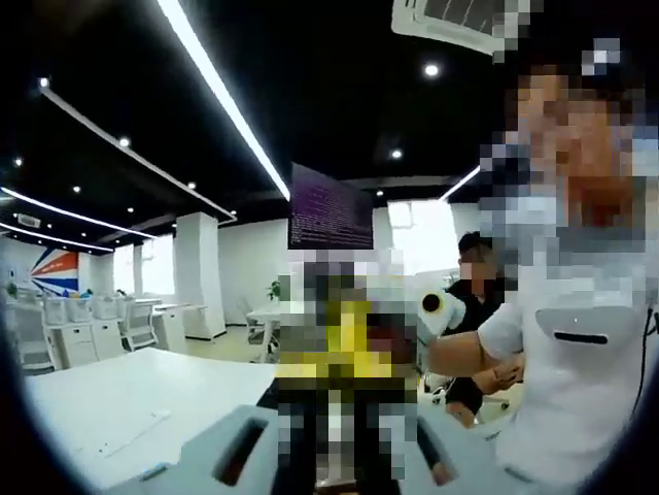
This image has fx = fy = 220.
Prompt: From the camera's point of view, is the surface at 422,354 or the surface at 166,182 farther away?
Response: The surface at 166,182

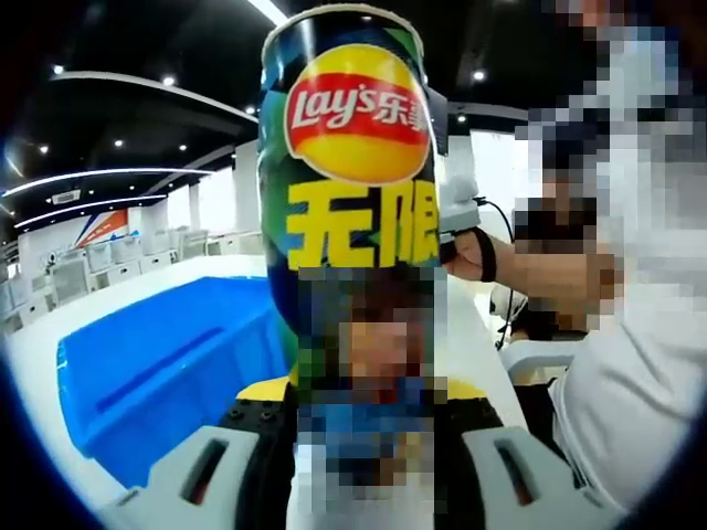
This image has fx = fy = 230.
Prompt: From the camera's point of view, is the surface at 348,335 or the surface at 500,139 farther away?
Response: The surface at 500,139

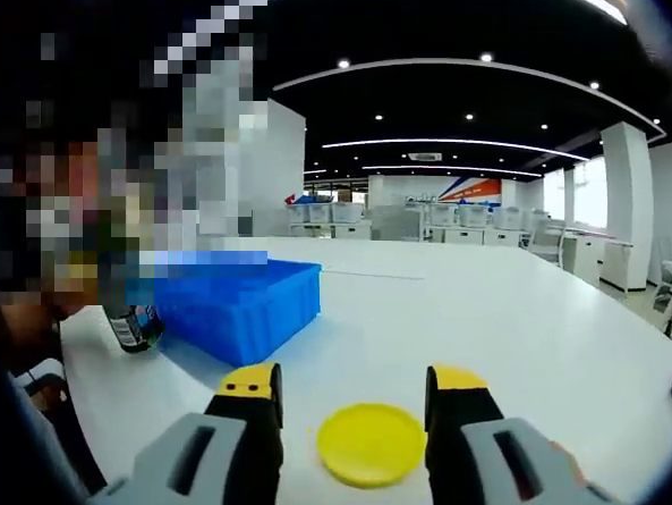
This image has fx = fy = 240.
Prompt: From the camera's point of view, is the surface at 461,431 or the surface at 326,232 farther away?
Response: The surface at 326,232

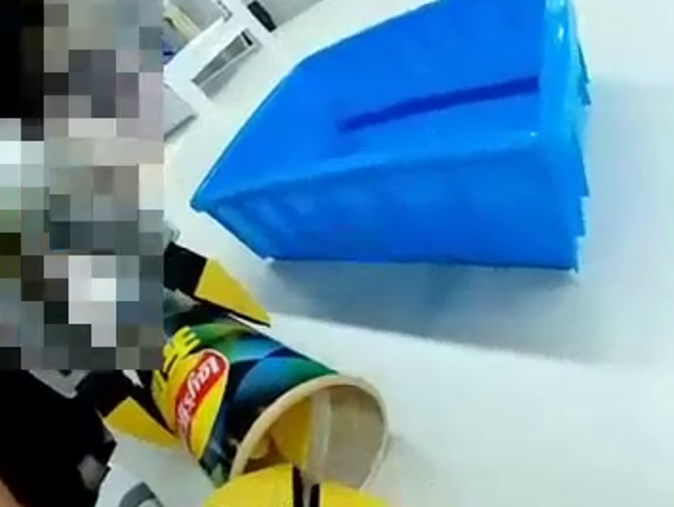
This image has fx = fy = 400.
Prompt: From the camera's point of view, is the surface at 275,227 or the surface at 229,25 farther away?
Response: The surface at 229,25

